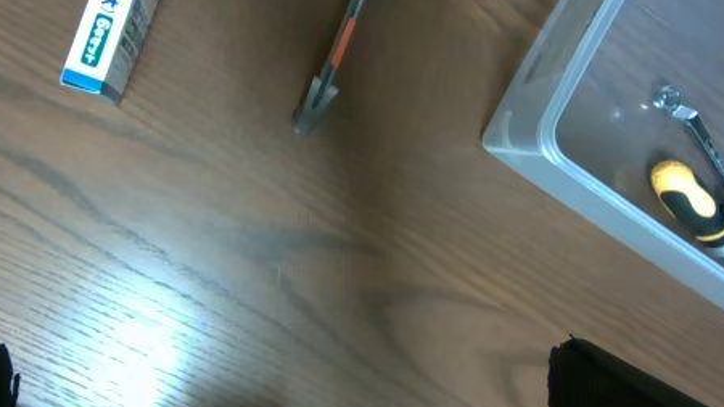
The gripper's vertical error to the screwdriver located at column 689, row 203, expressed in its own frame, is 4.4 inches down.
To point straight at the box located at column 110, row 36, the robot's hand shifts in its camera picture up.
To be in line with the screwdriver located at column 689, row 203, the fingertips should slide 11.5 inches to the right.
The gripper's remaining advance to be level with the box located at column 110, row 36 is 8.1 inches.
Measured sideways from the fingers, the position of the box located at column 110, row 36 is 3.8 inches to the left.
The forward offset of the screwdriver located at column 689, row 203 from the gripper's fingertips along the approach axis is 10.5 inches.
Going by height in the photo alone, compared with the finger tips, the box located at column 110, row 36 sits higher.
